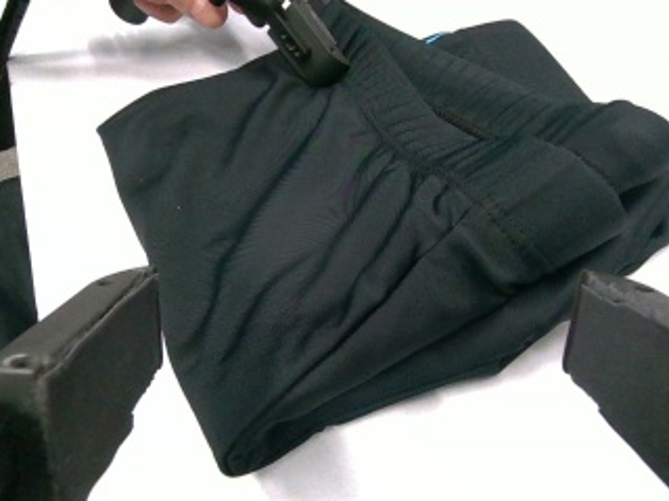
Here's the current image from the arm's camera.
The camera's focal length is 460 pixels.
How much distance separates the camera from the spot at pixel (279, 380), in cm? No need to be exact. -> Roughly 12 cm
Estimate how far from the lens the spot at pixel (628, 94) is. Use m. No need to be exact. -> Roughly 0.22 m
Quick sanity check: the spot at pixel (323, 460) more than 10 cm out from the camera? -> Yep
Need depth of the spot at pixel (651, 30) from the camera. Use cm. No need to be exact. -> Roughly 25 cm
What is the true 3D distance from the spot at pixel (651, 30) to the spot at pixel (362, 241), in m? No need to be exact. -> Roughly 0.23 m
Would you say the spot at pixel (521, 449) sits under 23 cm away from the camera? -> Yep
